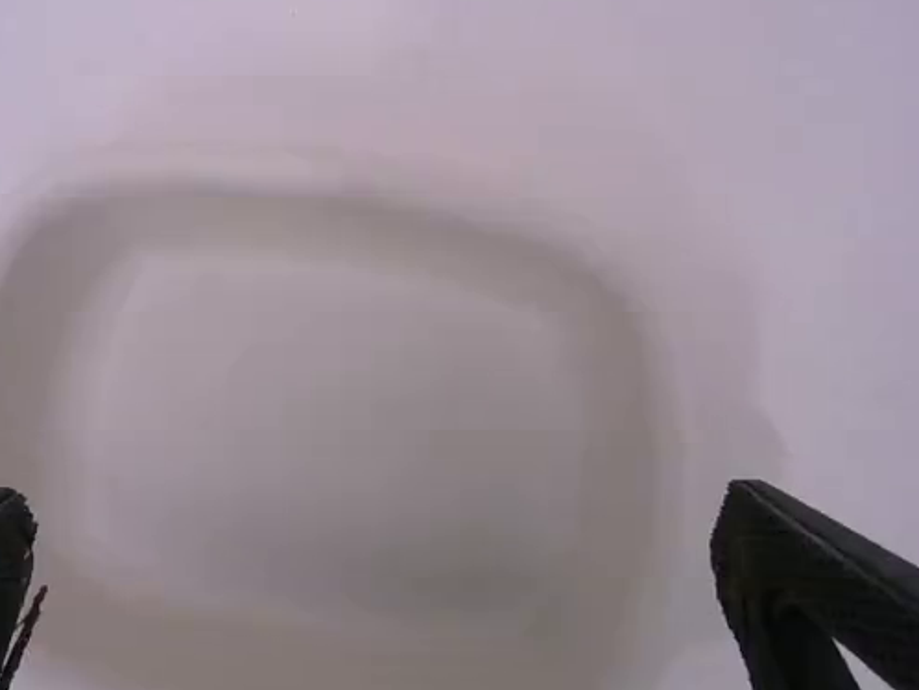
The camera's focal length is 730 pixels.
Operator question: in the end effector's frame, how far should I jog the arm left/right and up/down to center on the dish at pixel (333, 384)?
left by 1.3 centimeters; down by 5.7 centimeters

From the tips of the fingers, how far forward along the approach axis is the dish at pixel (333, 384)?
11.1 centimeters

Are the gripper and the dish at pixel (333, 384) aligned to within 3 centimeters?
no

